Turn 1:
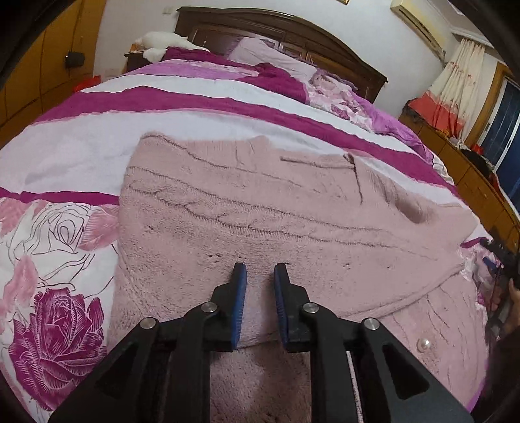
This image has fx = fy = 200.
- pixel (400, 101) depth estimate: 155cm
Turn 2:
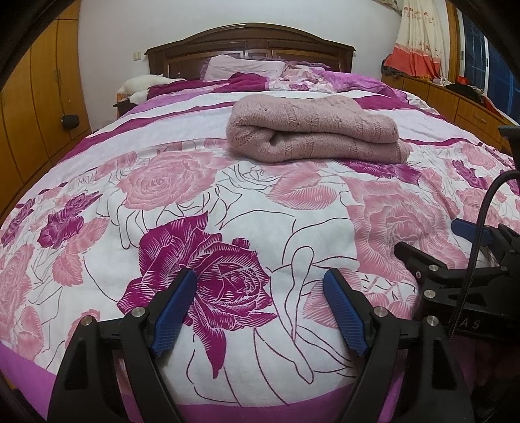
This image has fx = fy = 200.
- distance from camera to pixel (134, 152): 23cm
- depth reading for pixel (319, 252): 12cm
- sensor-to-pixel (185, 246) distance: 12cm
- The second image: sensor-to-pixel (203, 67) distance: 130cm
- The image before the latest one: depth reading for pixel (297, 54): 124cm
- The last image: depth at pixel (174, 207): 14cm
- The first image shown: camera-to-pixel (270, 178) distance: 19cm
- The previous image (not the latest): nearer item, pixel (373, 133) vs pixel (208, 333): pixel (208, 333)
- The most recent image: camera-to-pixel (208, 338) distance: 8cm
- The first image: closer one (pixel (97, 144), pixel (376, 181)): pixel (97, 144)
